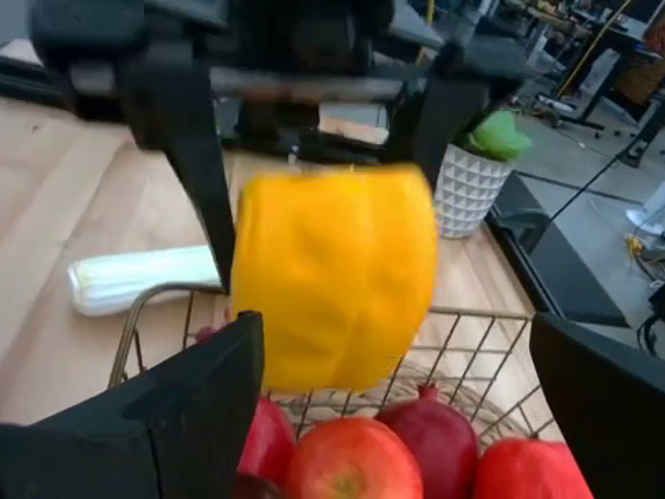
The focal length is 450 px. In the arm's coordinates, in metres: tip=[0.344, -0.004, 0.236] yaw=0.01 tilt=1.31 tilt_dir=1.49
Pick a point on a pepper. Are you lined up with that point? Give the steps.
Pepper: at (331, 270)
Going straight down, the gripper lands: below the picture
Error right in the picture ≈ -0.018 m
Error up in the picture ≈ 0.024 m
Picture right, in the arm's axes = (cos(yaw), sin(yaw)) = (cos(0.01), sin(0.01)) = (1.000, 0.010)
Picture up, in the arm's axes = (-sin(yaw), cos(yaw)) = (-0.010, 1.000)
Move = error right · picture right + error up · picture up = -0.018 · (1.000, 0.010) + 0.024 · (-0.010, 1.000) = (-0.018, 0.024) m
Target = tip + move = (0.344, -0.004) + (-0.018, 0.024) = (0.326, 0.020) m
Distance to move = √((-0.018)² + 0.024²) = 0.030 m
Lined up (within 0.02 m)? 0.030 ≥ 0.02, so no
